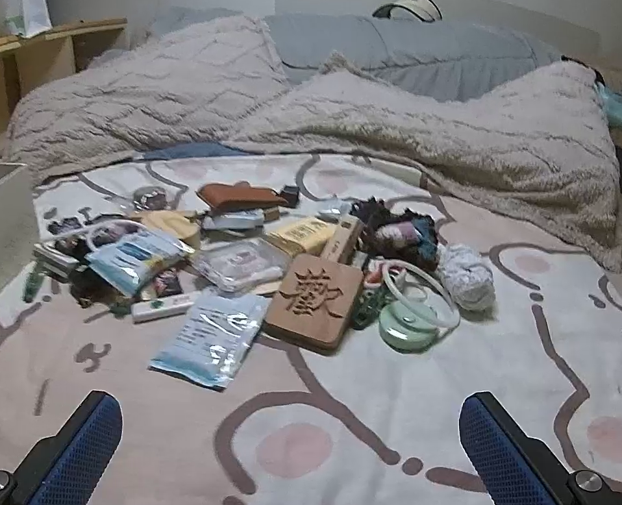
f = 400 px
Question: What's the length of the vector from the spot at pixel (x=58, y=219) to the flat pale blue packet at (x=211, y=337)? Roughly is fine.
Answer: approximately 35 cm

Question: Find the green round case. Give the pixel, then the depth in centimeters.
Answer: (x=408, y=330), 31 cm

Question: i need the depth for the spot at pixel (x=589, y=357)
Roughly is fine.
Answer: approximately 28 cm

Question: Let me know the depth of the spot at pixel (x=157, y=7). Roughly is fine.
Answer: approximately 116 cm

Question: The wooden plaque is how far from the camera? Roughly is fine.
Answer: approximately 32 cm

